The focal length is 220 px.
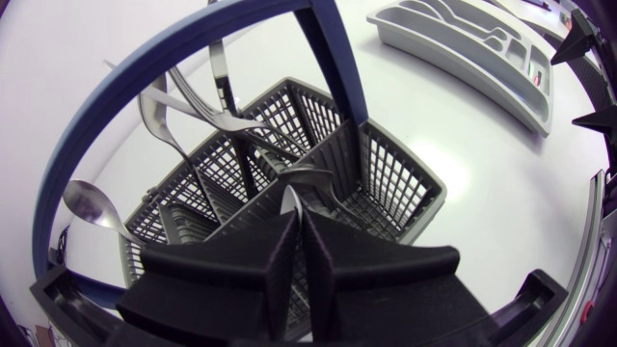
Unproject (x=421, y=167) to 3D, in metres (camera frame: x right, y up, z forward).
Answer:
(0.065, -0.005, 0.103)

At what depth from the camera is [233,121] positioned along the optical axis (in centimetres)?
13.6

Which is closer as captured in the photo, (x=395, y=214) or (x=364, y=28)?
(x=395, y=214)

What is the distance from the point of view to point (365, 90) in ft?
0.993

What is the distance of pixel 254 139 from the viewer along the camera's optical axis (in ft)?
0.516

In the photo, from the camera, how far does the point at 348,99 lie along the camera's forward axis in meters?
0.110

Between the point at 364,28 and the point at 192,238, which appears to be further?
the point at 364,28

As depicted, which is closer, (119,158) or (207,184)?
(207,184)

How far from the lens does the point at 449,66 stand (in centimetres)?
25.7

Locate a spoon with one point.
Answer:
(92, 206)

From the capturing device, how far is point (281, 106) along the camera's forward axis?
18.9 centimetres

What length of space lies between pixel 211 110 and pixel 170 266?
0.106 m

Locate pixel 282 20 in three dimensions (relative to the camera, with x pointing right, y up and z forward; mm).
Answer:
(-47, 386, 531)

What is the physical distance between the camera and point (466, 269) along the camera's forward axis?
0.485ft

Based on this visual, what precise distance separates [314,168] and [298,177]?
0.043ft

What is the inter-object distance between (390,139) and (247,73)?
38.0 cm

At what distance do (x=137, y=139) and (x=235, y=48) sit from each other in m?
0.354

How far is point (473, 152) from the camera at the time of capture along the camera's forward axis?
0.669 ft

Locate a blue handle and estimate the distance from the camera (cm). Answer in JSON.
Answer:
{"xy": [328, 58], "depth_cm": 9.0}
